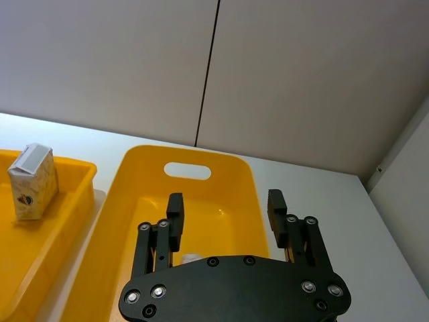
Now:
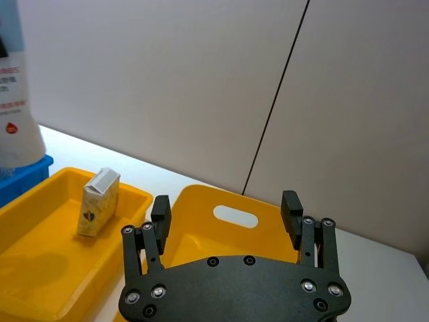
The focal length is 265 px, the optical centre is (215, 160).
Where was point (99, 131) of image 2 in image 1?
[21, 100]
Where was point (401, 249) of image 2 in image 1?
[346, 173]
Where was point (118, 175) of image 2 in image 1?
[50, 149]
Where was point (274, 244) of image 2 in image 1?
[230, 191]
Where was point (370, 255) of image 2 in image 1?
[320, 184]
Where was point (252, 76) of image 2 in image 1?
[184, 15]
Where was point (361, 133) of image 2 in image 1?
[304, 67]
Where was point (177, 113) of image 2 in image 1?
[107, 67]
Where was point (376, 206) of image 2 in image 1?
[323, 138]
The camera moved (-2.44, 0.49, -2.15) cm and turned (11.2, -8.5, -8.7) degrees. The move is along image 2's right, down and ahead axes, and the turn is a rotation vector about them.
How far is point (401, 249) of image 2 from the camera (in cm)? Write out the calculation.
Same point in image 1: (346, 173)
Lens distortion: small
With the camera's turn undone = (346, 173) rotated by (-11.2, 8.5, 8.7) degrees = (397, 256)
Parallax in y = 256 - 249 = 7 px, too small to triangulate
Depth by eye ≈ 62.4 cm
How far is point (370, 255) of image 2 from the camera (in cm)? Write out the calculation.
Same point in image 1: (320, 184)
Lens distortion: small
With the camera's turn undone = (320, 184) rotated by (-11.2, 8.5, 8.7) degrees = (365, 263)
Parallax in y = 263 - 255 = 8 px, too small to triangulate
Depth by eye ≈ 57.7 cm
